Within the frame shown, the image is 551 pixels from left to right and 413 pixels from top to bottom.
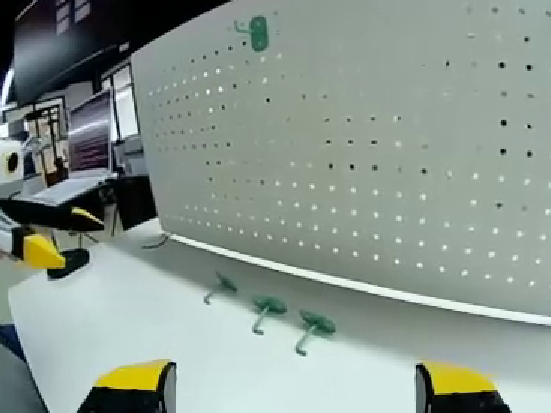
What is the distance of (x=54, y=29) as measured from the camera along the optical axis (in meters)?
0.652

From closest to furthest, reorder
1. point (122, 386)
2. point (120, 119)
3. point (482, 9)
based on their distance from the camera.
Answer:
point (122, 386) < point (482, 9) < point (120, 119)

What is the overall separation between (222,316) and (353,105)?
276 mm

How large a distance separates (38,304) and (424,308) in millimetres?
576

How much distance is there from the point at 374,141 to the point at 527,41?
0.611 ft

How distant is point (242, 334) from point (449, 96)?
0.315 meters

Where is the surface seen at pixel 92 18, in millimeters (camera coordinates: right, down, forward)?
(-469, -479, 605)

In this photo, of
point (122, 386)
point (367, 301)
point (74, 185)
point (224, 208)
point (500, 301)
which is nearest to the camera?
point (122, 386)

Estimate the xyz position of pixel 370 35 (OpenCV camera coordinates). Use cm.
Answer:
(8.9, -16.7, 26.6)

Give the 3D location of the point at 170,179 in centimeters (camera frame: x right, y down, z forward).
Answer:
(-18.7, -4.9, 54.4)

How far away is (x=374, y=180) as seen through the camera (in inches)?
12.48

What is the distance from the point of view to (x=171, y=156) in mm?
518

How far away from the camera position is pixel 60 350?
0.300 meters

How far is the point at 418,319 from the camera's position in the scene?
0.987 ft

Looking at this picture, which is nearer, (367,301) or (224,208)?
(367,301)

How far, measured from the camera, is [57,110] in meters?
3.773

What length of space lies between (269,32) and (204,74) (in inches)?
4.85

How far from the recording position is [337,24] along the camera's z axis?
0.281 m

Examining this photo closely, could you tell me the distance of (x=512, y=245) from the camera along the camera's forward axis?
243 millimetres

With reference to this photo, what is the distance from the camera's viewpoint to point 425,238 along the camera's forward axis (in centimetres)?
30.1

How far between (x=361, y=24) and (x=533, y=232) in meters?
0.260

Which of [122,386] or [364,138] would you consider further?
[364,138]

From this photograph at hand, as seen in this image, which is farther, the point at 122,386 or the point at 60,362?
the point at 60,362
